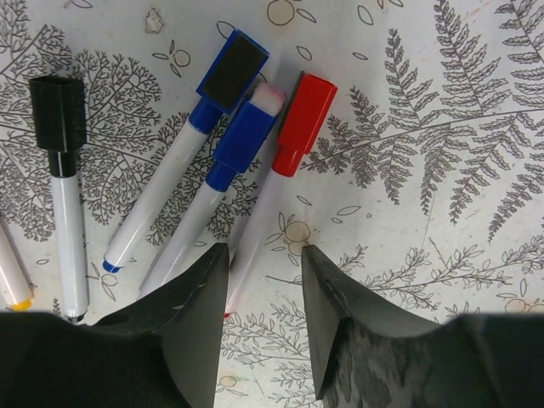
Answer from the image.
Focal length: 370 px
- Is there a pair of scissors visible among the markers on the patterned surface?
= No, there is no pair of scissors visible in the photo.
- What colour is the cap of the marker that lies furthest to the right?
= The cap of that marker is red.
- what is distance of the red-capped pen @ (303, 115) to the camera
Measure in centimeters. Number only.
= 12.0
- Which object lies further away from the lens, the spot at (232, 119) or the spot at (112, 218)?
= spot at (112, 218)
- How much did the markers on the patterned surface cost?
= The price of the markers cannot be determined from the photo.
